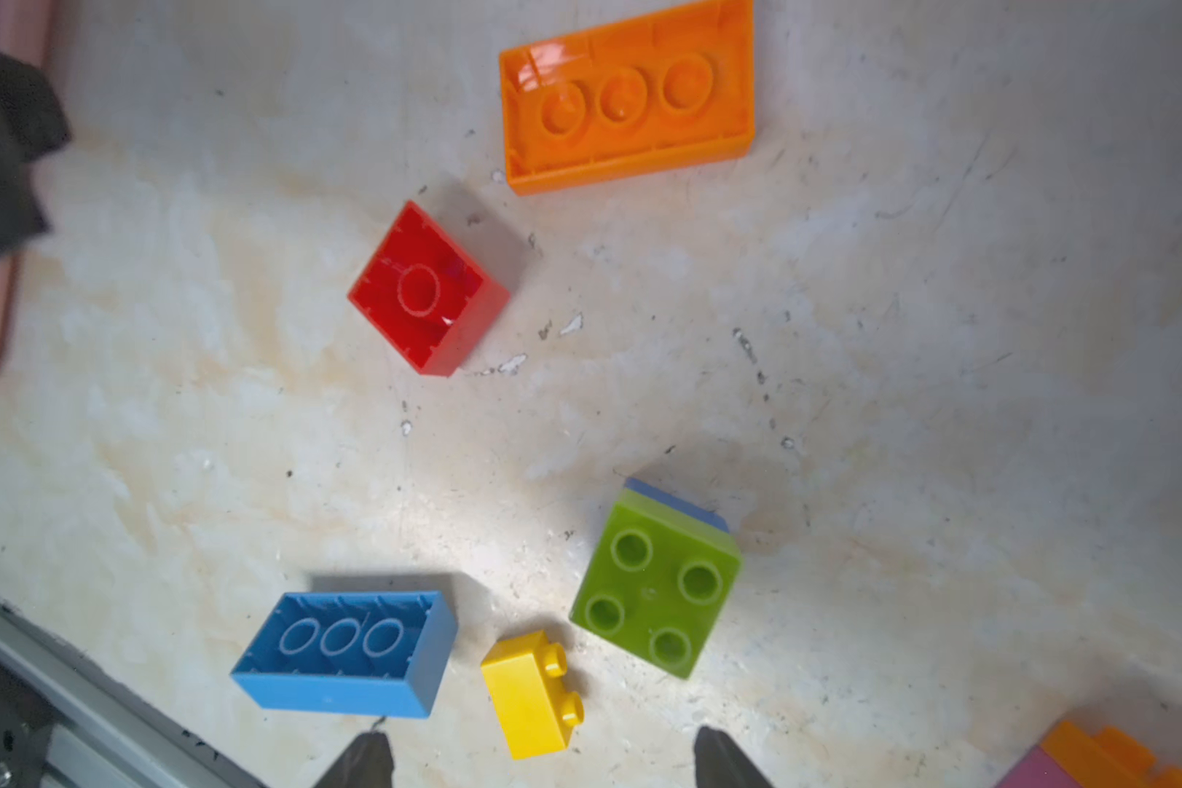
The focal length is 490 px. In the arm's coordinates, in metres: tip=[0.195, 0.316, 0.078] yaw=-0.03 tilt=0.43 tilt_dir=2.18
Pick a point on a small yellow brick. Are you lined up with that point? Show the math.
Small yellow brick: pixel (534, 694)
Where the gripper would land: (600, 606)
Error right in the picture ≈ -0.018 m
Error up in the picture ≈ -0.022 m
Picture right, in the arm's axes = (cos(yaw), sin(yaw)) = (cos(-0.03), sin(-0.03)) = (1.000, -0.030)
Picture up, in the arm's axes = (-sin(yaw), cos(yaw)) = (0.030, 1.000)
Move = error right * picture right + error up * picture up = -0.018 * (1.000, -0.030) + (-0.022) * (0.030, 1.000) = (-0.019, -0.021) m
New position = tip + move = (0.195, 0.316) + (-0.019, -0.021) = (0.176, 0.295) m
Distance to move = sqrt((-0.019)^2 + (-0.021)^2) = 0.028 m
Lined up (within 0.02 m)? 0.028 >= 0.02, so no
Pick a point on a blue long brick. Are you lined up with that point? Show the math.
Blue long brick: pixel (345, 650)
Where the gripper would land: (600, 606)
Error right in the picture ≈ -0.077 m
Error up in the picture ≈ -0.011 m
Picture right, in the arm's axes = (cos(yaw), sin(yaw)) = (cos(-0.03), sin(-0.03)) = (1.000, -0.030)
Picture up, in the arm's axes = (-sin(yaw), cos(yaw)) = (0.030, 1.000)
Move = error right * picture right + error up * picture up = -0.077 * (1.000, -0.030) + (-0.011) * (0.030, 1.000) = (-0.077, -0.009) m
New position = tip + move = (0.195, 0.316) + (-0.077, -0.009) = (0.118, 0.307) m
Distance to move = sqrt((-0.077)^2 + (-0.009)^2) = 0.078 m
Lined up (within 0.02 m)? 0.078 >= 0.02, so no
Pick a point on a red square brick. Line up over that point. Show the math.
Red square brick: pixel (429, 288)
Where the gripper would land: (600, 606)
Error right in the picture ≈ -0.049 m
Error up in the picture ≈ 0.092 m
Picture right, in the arm's axes = (cos(yaw), sin(yaw)) = (cos(-0.03), sin(-0.03)) = (1.000, -0.030)
Picture up, in the arm's axes = (-sin(yaw), cos(yaw)) = (0.030, 1.000)
Move = error right * picture right + error up * picture up = -0.049 * (1.000, -0.030) + 0.092 * (0.030, 1.000) = (-0.046, 0.093) m
New position = tip + move = (0.195, 0.316) + (-0.046, 0.093) = (0.149, 0.409) m
Distance to move = sqrt((-0.046)^2 + 0.093^2) = 0.104 m
Lined up to begin with (within 0.02 m)? 0.104 >= 0.02, so no
